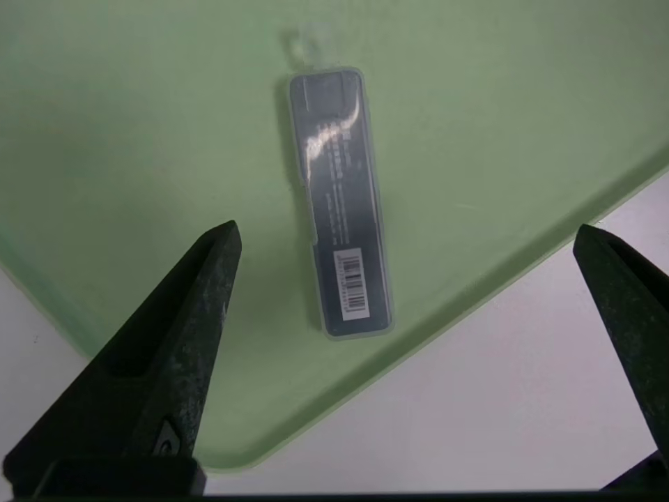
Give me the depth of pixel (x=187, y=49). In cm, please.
21.6 cm
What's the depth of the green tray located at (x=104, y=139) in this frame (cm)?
22.4 cm
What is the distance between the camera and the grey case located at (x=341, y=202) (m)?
0.209 m
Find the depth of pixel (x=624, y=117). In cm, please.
21.3 cm
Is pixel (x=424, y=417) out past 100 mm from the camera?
yes
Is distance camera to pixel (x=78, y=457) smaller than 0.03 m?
no
